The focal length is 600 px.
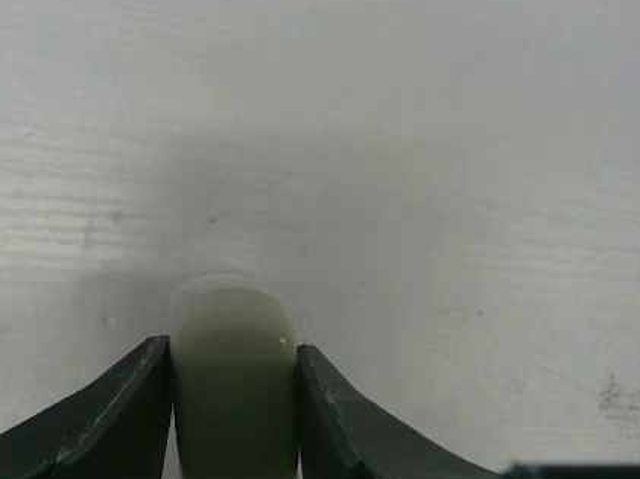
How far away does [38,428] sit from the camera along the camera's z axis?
0.084 m

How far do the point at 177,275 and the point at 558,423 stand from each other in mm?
133

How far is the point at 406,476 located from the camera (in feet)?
0.230

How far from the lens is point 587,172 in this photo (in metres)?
0.200

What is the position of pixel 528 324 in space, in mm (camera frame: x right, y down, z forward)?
(66, 27, 197)

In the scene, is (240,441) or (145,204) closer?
(240,441)

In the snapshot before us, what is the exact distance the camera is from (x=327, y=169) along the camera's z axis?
0.593 ft

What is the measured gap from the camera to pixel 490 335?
0.194 m

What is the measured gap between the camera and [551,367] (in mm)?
199

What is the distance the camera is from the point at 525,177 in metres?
0.195

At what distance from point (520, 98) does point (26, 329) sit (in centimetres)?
16.3

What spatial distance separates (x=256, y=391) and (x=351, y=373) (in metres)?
0.060

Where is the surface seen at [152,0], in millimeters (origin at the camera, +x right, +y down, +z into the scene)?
(-47, -67, 168)

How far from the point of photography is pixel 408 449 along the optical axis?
8.2 cm

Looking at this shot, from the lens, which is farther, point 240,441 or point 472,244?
point 472,244

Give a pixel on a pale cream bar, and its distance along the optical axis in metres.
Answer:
(236,449), 0.131 metres
